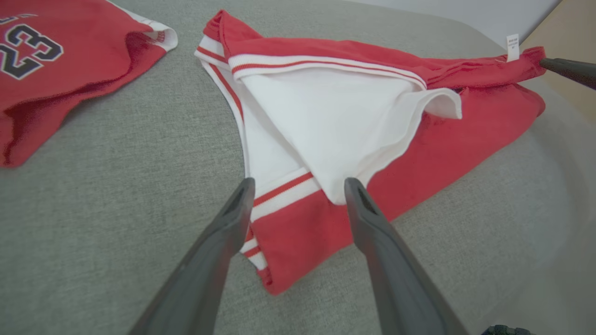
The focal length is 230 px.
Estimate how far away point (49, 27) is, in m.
0.140
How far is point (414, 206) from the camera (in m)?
0.162
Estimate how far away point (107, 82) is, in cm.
14.2
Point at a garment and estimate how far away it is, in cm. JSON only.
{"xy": [79, 45], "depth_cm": 14.3}
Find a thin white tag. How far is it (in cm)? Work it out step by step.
Location: (514, 45)
Opposite edges: (513, 35), (513, 60)
Span in pixels = 60 - 35 = 25 px
True span ~ 3.1 cm
Distance from the camera = focal length * true span / span in pixels = 230 * 3.1 / 25 = 28.5 cm
